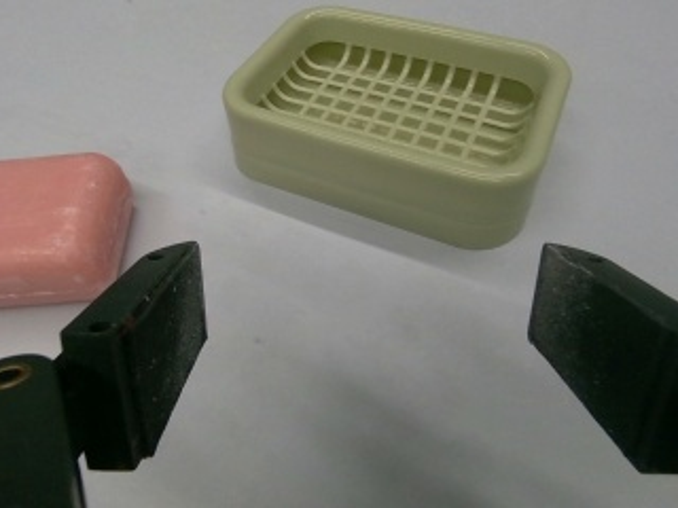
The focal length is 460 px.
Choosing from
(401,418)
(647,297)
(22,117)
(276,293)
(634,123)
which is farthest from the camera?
(22,117)

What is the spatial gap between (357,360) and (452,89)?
12.5 centimetres

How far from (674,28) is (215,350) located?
0.281 m

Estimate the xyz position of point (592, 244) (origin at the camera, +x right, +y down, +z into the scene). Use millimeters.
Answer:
(92, -3, 168)

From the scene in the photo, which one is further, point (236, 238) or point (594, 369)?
point (236, 238)

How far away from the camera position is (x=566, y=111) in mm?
210

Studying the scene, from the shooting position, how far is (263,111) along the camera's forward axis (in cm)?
16.8

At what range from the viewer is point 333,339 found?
150 millimetres

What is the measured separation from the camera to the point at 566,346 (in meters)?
0.088

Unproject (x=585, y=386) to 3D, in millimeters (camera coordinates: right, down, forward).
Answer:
(44, 24, 83)

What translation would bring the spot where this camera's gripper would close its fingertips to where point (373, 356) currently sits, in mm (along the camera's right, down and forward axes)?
(4, 26, 34)

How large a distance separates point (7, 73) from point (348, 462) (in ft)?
0.896

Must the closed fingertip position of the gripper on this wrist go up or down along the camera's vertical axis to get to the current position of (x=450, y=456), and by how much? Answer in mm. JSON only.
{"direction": "down", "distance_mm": 50}

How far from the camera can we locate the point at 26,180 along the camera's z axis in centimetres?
15.8

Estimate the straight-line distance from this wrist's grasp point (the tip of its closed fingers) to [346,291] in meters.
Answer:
0.048

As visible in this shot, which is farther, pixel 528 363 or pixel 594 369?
pixel 528 363

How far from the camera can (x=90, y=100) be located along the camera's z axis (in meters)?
0.230

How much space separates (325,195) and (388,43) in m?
0.079

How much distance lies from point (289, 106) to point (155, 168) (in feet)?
0.211

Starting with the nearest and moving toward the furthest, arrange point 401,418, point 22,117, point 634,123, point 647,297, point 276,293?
point 647,297, point 401,418, point 276,293, point 634,123, point 22,117

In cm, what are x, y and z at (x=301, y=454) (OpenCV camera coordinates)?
(-1.1, 5.7, 13.0)

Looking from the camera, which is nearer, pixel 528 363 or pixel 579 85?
pixel 528 363

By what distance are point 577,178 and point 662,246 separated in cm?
4.0

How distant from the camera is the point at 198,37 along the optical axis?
0.260 meters

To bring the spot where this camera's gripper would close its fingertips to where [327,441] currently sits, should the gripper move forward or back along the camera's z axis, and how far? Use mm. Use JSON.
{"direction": "forward", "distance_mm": 20}

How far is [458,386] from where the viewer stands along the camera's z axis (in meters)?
0.140

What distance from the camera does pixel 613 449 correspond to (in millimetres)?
128
